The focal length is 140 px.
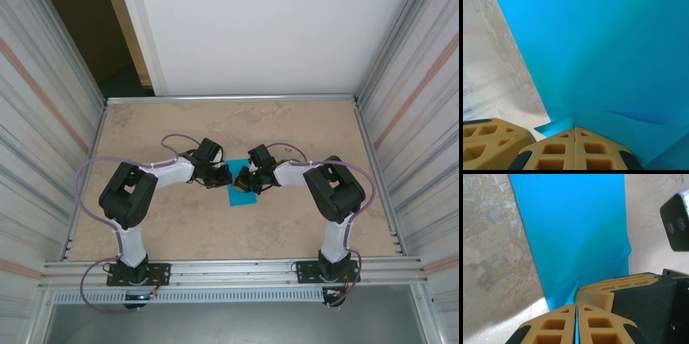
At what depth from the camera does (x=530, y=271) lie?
9.4 centimetres

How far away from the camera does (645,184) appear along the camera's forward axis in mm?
141

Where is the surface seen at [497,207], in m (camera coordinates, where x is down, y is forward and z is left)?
(-0.028, 0.076, 0.043)

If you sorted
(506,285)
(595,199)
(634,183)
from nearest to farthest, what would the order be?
(506,285) < (595,199) < (634,183)

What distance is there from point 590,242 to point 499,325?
0.090 m

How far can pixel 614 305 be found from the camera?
0.087m

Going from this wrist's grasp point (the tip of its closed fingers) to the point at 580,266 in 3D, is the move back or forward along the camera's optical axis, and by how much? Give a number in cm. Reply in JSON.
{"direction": "forward", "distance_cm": 2.3}

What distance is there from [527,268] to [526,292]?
17 mm

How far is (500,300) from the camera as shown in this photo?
8.7cm

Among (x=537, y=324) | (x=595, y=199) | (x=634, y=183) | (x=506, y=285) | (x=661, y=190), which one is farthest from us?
(x=661, y=190)

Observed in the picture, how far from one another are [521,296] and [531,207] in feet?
0.192

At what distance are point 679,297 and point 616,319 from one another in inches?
1.87

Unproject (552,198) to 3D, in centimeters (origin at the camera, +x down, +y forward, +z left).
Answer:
(-4.0, 9.2, 1.5)

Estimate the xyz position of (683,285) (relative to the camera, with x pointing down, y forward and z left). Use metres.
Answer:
(0.016, 0.082, -0.066)

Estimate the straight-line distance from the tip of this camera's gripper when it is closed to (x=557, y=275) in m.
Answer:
0.028

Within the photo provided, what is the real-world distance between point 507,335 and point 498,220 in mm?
76

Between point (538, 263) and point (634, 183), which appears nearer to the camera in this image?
point (538, 263)

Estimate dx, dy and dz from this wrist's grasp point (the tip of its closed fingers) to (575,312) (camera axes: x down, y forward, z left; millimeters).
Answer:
(-4, -16, 1)

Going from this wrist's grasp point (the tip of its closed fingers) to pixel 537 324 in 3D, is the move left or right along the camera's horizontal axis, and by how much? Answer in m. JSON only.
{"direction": "left", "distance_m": 0.018}

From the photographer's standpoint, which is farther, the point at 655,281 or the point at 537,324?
the point at 655,281

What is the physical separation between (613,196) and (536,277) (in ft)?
0.310

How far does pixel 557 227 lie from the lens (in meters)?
0.098

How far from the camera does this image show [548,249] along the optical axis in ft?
0.321

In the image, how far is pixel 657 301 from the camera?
3.14 inches

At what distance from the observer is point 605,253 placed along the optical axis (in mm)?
130

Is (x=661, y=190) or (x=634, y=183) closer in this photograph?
(x=634, y=183)

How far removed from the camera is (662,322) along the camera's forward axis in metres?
0.080
